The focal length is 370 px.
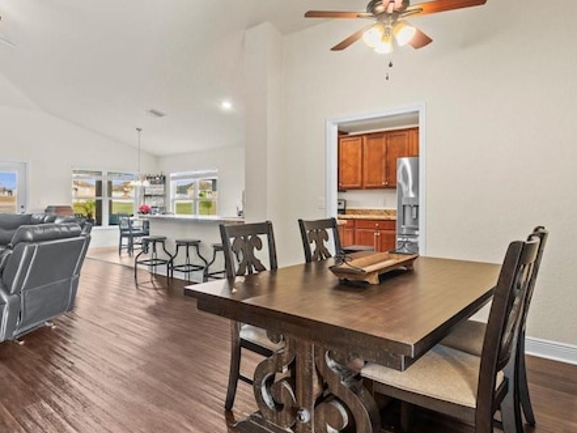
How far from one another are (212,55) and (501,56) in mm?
3250

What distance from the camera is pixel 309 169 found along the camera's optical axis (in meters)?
4.28

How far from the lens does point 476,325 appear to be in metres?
2.11

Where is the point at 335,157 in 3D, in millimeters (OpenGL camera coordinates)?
(487, 656, -4222)

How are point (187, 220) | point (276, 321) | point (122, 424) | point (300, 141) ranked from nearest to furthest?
point (276, 321), point (122, 424), point (300, 141), point (187, 220)

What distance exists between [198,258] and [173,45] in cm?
300

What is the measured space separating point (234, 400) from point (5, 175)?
8.17m

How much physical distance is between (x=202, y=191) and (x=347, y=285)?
834 cm

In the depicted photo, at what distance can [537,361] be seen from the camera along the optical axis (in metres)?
3.13

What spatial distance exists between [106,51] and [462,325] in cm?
550

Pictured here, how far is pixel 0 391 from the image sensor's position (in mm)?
2082

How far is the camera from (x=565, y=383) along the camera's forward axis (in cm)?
273

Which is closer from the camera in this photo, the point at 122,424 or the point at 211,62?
the point at 122,424

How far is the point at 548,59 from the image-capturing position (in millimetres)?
3171

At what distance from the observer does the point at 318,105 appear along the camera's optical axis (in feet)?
13.8

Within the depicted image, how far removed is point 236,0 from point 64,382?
12.4ft

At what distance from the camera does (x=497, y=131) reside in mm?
3364

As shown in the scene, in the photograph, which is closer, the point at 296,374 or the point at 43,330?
the point at 296,374

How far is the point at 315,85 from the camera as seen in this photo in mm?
4214

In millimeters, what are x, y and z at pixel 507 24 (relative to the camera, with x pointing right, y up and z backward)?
(1741, 1571, -3291)

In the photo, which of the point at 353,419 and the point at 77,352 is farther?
the point at 77,352

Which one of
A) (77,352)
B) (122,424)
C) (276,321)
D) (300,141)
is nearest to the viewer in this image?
(276,321)

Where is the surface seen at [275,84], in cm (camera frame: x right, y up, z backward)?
(-18, 155, -433)
